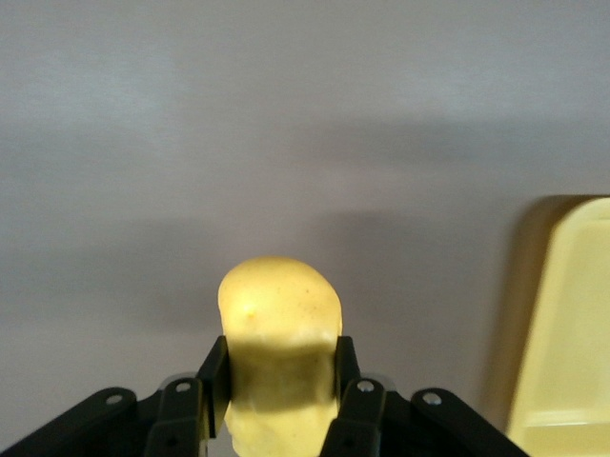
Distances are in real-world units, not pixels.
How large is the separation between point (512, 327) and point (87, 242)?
348mm

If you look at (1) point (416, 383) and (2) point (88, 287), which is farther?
(1) point (416, 383)

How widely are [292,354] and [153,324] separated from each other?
0.652 feet

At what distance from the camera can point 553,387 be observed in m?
0.334

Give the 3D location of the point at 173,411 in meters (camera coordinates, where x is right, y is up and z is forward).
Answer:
(-0.037, -0.050, 0.102)

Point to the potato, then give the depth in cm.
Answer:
[280, 357], 12.9 cm

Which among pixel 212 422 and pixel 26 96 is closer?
pixel 212 422

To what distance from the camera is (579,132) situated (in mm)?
275

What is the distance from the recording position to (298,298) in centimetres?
13.5

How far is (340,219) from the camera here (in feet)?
0.917

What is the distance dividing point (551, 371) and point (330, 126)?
29.4 centimetres

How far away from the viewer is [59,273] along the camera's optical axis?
0.893 ft

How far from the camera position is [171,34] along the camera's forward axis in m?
0.237

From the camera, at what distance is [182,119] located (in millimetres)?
251

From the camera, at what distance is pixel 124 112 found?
247 mm

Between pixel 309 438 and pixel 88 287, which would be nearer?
pixel 309 438

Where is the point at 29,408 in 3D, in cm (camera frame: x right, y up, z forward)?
(-22.7, -14.4, 29.9)

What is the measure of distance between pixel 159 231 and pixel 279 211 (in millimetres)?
89
